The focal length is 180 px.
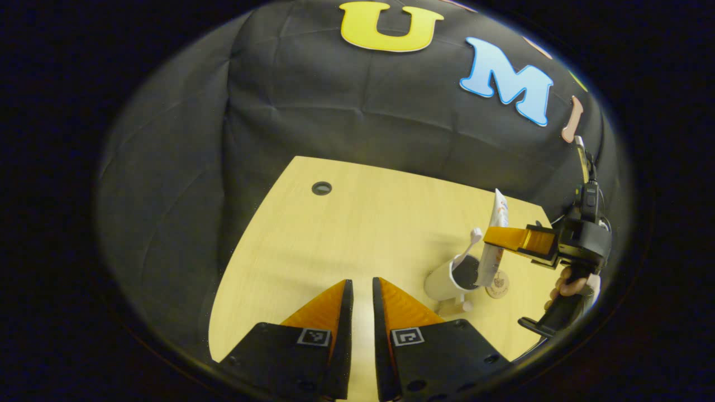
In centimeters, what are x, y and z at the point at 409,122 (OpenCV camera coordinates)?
(17.9, -32.2, 54.5)

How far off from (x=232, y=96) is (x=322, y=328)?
38.45 inches

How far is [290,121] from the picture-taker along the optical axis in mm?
607

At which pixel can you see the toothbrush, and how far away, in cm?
[475, 239], 22.5 cm

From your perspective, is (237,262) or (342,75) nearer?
(237,262)

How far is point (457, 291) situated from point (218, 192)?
1023 millimetres

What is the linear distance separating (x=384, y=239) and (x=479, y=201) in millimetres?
422

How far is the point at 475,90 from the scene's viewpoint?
39.7 centimetres

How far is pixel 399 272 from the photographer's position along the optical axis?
35.5 centimetres

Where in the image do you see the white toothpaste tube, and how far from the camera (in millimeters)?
(489, 267), 207 millimeters

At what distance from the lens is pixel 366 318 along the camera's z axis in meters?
0.278

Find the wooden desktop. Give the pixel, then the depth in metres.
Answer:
(346,234), 0.415 metres

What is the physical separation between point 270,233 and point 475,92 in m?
0.822

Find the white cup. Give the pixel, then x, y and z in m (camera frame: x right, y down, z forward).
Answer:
(444, 279), at (0.160, 0.159, 0.276)

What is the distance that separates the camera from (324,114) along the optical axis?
575 millimetres

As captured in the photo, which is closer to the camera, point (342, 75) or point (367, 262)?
point (367, 262)

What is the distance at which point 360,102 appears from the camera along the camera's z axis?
1.728 feet

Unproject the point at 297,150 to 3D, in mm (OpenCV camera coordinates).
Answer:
(-252, -254, 685)

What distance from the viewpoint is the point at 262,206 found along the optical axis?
0.448 meters

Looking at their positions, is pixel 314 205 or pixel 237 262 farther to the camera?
pixel 314 205

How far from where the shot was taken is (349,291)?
0.409ft
